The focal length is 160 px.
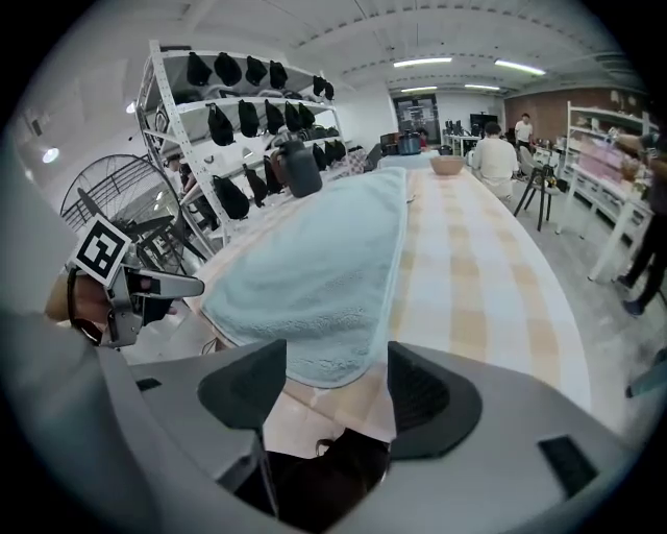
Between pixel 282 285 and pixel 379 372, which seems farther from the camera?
pixel 282 285

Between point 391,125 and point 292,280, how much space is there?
600.1 cm

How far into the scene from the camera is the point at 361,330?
0.424 feet

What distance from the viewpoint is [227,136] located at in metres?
0.63

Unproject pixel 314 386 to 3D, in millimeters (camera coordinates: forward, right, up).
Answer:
(106, -18, -97)

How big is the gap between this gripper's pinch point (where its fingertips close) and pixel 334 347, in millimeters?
25

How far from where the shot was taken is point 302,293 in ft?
0.59

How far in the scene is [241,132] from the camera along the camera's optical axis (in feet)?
2.47

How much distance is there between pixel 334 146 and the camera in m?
1.60

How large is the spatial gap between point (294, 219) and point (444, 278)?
35.8 centimetres

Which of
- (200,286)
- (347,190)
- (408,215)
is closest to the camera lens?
(200,286)

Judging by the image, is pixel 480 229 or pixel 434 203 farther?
pixel 434 203

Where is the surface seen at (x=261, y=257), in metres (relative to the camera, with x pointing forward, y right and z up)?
(0.287, -0.147, 0.015)

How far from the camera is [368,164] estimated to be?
2.42m

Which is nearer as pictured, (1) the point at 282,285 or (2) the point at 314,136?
(1) the point at 282,285

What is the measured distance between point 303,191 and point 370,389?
625 millimetres

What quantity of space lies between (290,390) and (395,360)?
0.314 feet

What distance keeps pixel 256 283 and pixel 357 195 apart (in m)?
0.32

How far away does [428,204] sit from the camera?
0.27 m

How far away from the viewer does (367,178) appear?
510 mm

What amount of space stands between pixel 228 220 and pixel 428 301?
3.217 feet

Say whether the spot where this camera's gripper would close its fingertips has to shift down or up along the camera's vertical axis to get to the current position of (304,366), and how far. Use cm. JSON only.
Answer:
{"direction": "down", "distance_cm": 3.4}

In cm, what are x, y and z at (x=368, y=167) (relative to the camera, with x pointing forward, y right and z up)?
(241.9, 53.9, 167.7)

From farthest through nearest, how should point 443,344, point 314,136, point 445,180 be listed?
point 314,136, point 445,180, point 443,344

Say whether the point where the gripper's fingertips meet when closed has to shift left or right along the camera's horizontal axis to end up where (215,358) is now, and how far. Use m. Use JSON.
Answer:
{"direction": "left", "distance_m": 0.048}

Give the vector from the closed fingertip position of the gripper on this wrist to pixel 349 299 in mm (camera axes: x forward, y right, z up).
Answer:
(48, 20, 18)

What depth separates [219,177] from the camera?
2.096 ft
